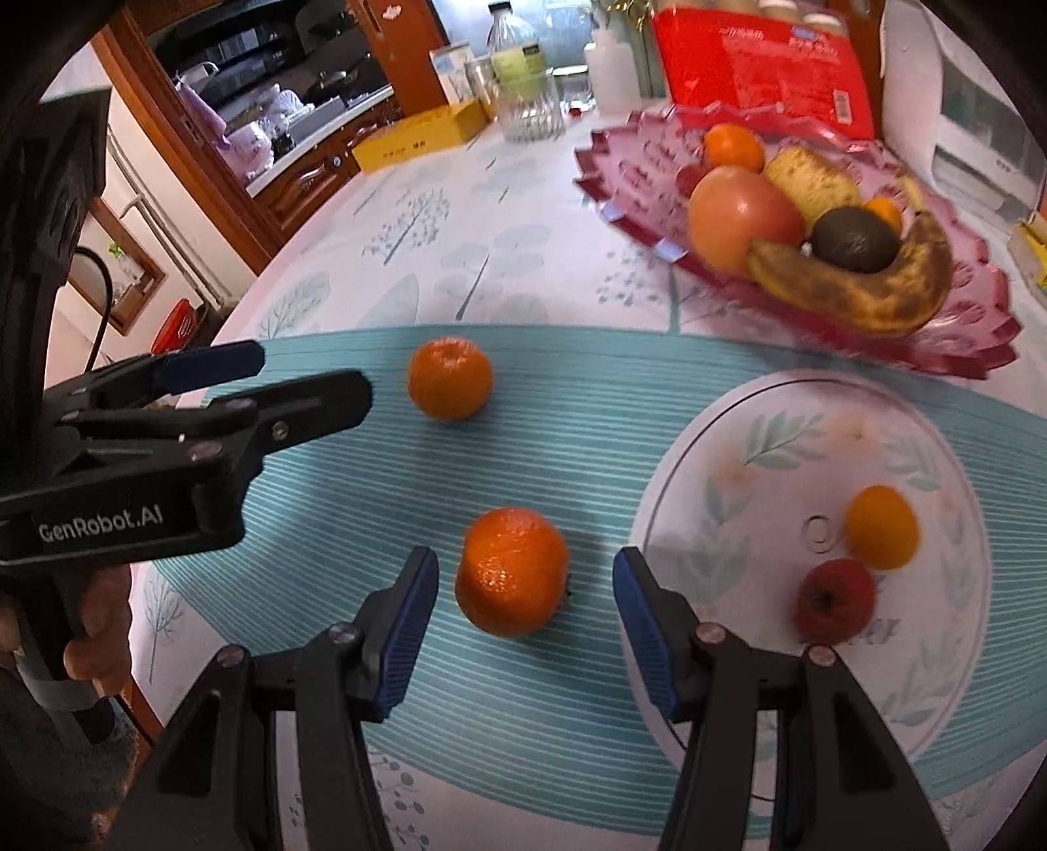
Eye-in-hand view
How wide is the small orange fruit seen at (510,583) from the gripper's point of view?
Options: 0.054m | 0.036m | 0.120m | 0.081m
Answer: 0.036m
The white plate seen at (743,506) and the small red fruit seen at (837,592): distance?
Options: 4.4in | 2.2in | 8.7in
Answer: 2.2in
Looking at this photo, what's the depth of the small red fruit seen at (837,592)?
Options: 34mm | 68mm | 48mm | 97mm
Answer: 97mm
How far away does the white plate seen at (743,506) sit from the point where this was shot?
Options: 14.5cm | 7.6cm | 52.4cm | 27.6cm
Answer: 14.5cm
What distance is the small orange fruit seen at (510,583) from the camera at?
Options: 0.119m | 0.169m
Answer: 0.119m
